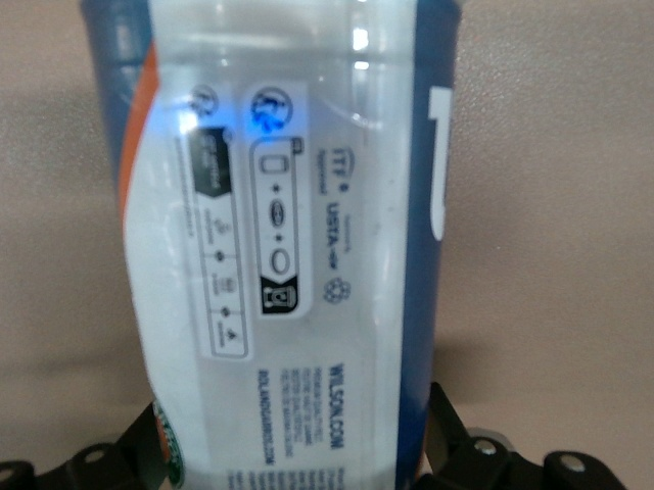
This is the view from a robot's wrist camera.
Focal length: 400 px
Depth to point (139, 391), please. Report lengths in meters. 0.158 m
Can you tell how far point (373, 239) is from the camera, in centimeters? 7.7 cm
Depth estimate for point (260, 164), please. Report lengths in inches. 2.7 in
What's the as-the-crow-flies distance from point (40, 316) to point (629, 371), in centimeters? 22.5 cm
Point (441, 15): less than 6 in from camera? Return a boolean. true
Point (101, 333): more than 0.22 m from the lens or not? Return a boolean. false
